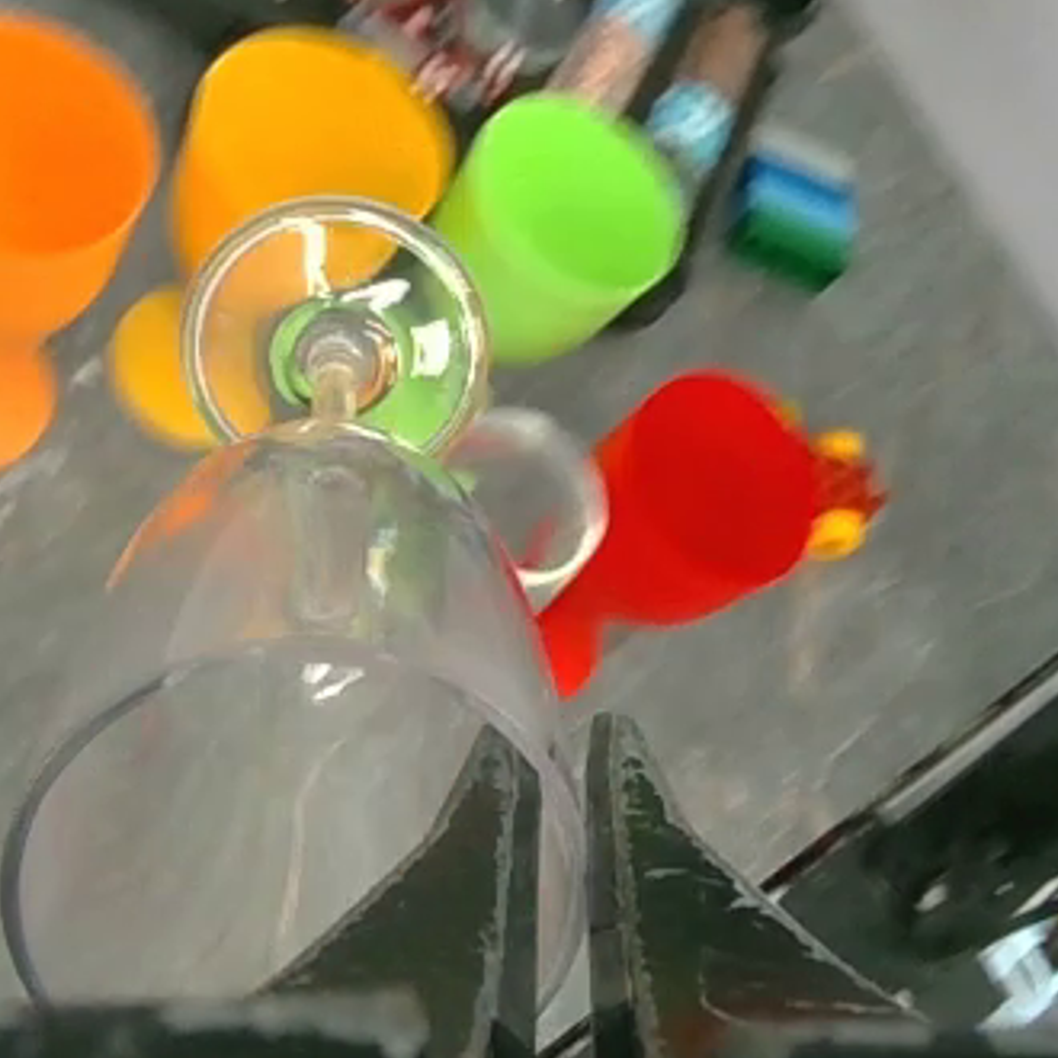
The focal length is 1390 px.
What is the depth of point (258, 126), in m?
0.481
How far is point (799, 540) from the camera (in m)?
0.500
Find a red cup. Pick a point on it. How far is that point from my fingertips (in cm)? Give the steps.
Where the fingertips would meet: at (580, 739), depth ≈ 14.9 cm
Red cup: at (703, 463), depth ≈ 50.8 cm
Forward = object depth − fingertip depth = 50.8 − 14.9 = 35.9 cm
Right of the fingertips ≈ 4.0 cm
Down from the fingertips ≈ -5.6 cm
Straight-line distance = √(forward² + right² + down²) = √(35.9² + 4.0² + (-5.6)²) = 36.6 cm
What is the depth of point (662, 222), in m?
0.523
